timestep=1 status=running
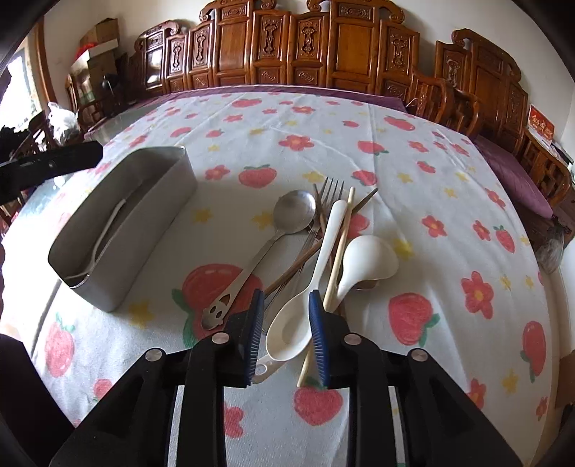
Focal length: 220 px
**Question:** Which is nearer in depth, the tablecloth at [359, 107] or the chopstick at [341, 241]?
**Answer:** the chopstick

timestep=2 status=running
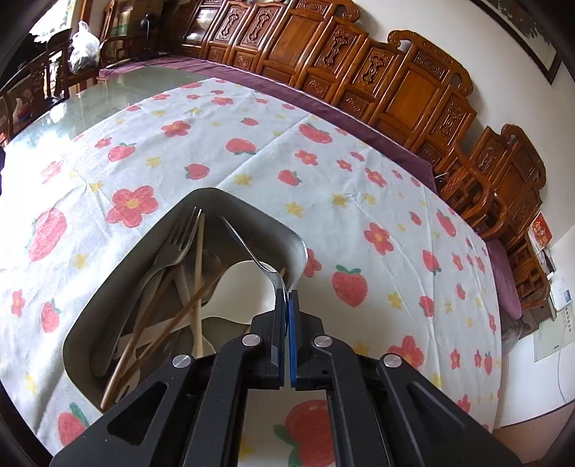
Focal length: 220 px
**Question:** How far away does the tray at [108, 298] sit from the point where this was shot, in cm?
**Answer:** 12.3 centimeters

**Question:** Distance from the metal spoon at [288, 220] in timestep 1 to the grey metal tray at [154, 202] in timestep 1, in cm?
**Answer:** 14.1 centimeters

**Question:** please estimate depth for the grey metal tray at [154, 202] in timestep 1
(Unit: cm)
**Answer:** 19.4 centimeters

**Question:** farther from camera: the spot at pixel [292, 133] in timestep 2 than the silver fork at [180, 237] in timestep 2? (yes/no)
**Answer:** yes

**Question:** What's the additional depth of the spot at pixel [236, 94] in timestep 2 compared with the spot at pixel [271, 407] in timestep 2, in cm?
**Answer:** 31.1 centimeters

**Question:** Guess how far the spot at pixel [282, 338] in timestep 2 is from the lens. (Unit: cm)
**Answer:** 8.5 centimeters

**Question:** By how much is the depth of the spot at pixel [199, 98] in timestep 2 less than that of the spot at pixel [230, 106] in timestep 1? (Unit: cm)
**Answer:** 6.7 centimeters

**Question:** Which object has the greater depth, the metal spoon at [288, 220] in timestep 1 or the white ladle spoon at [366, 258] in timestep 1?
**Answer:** the metal spoon

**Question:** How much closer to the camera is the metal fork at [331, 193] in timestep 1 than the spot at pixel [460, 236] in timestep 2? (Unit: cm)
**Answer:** 18.5 centimeters

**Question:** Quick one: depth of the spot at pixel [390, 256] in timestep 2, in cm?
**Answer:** 30.2 centimeters

